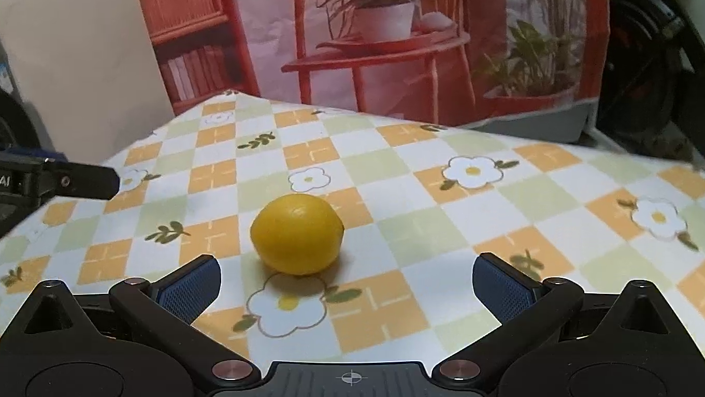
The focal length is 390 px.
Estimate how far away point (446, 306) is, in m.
0.226
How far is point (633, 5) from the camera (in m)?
0.856
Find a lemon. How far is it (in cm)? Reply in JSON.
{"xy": [297, 232], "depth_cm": 24.1}
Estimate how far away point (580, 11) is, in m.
0.891
